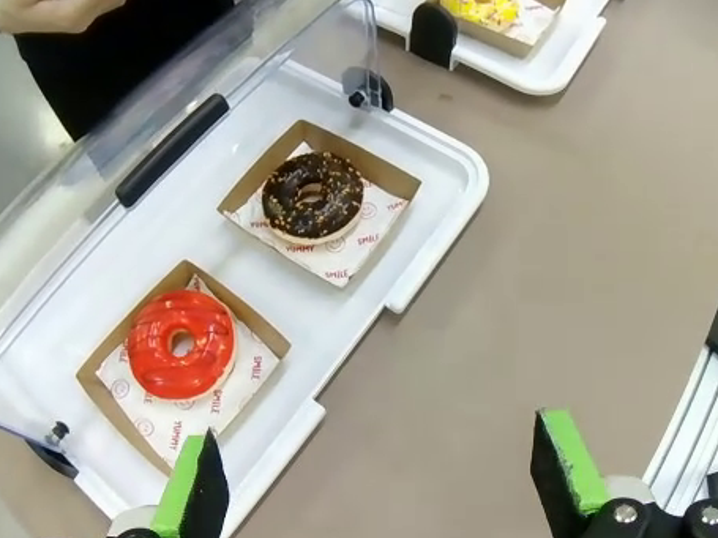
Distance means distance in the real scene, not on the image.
Query: What's the straight distance from the spot at (90, 163) over to the spot at (183, 90)?
Result: 3.2 in.
Query: Which is farther away in this picture, the spot at (712, 458) or the spot at (183, 90)?
Result: The spot at (712, 458).
Query: Order the spot at (204, 257) and the spot at (90, 163) by distance to the camera: which is closest?
Result: The spot at (90, 163).
